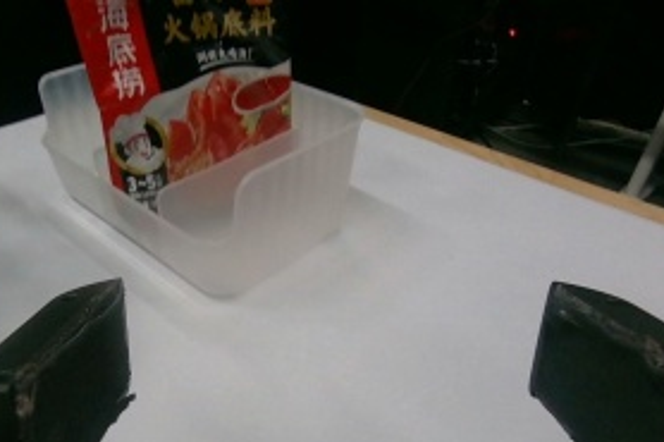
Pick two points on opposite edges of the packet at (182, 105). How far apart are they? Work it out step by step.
Real size ≈ 13.5 cm
Edges: (99, 105), (290, 105)
Size in the image = 290 - 99 = 191 px
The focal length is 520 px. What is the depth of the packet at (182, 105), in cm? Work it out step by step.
Distance from the camera = focal length × real size / size in the image = 520 × 13.5 / 191 = 36.8 cm
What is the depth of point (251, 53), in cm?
35.8
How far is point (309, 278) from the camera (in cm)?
35.6
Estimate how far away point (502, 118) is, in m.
2.025
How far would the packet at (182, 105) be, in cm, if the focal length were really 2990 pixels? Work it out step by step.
Distance from the camera = focal length × real size / size in the image = 2990 × 13.5 / 191 = 211.3 cm
